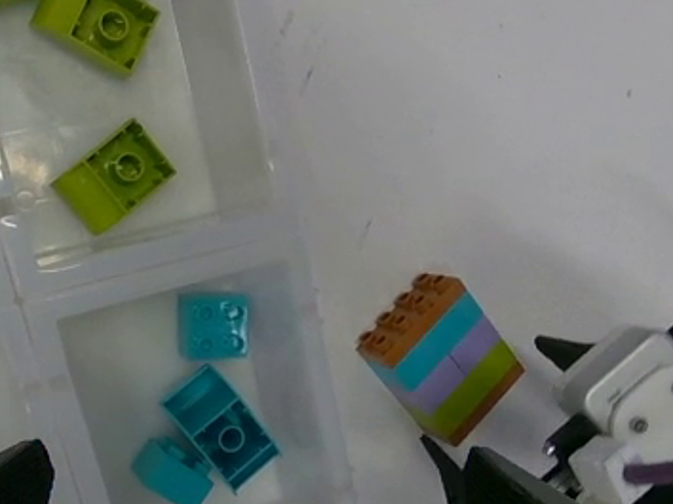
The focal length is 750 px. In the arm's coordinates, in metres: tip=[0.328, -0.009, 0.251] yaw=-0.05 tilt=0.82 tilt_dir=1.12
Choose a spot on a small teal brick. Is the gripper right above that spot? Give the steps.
Small teal brick: at (168, 470)
Spot straight below the gripper: (85, 334)
Offset right in the image: about 0.034 m
Offset up in the image: about -0.065 m
Image right, in the arm's axes = (cos(yaw), sin(yaw)) = (cos(-0.05), sin(-0.05)) = (0.999, -0.050)
Image up, in the arm's axes = (-sin(yaw), cos(yaw)) = (0.050, 0.999)
Move = offset right * image right + offset up * image up = 0.034 * (0.999, -0.050) + (-0.065) * (0.050, 0.999) = (0.031, -0.067) m
Goal = tip + move = (0.328, -0.009) + (0.031, -0.067) = (0.359, -0.076) m
Length of the move = sqrt(0.031^2 + (-0.067)^2) = 0.074 m
Lined up (within 0.02 m)? 0.074 >= 0.02, so no
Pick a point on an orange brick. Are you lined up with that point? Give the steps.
Orange brick: at (419, 309)
Spot straight below the gripper: (85, 334)
Offset right in the image: about 0.177 m
Offset up in the image: about 0.012 m
Image right, in the arm's axes = (cos(yaw), sin(yaw)) = (cos(-0.05), sin(-0.05)) = (0.999, -0.050)
Image up, in the arm's axes = (-sin(yaw), cos(yaw)) = (0.050, 0.999)
Move = offset right * image right + offset up * image up = 0.177 * (0.999, -0.050) + 0.012 * (0.050, 0.999) = (0.177, 0.003) m
Goal = tip + move = (0.328, -0.009) + (0.177, 0.003) = (0.505, -0.006) m
Length of the move = sqrt(0.177^2 + 0.003^2) = 0.177 m
Lined up (within 0.02 m)? 0.177 >= 0.02, so no
